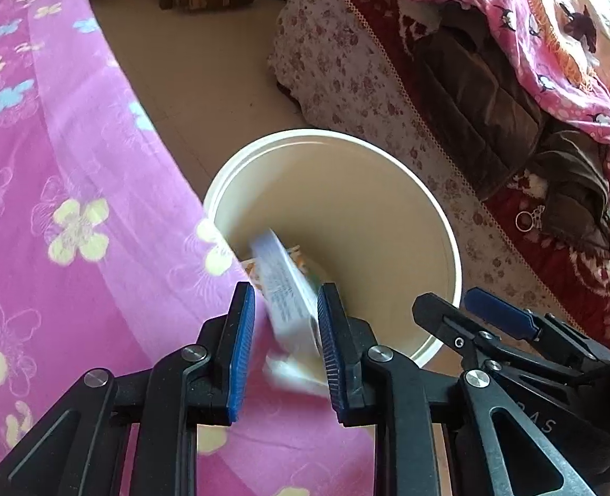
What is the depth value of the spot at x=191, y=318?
5.5 inches
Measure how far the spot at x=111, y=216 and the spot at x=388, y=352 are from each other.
5.7 inches
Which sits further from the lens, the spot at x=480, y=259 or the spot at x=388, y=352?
the spot at x=480, y=259
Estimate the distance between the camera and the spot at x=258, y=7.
44.9 inches
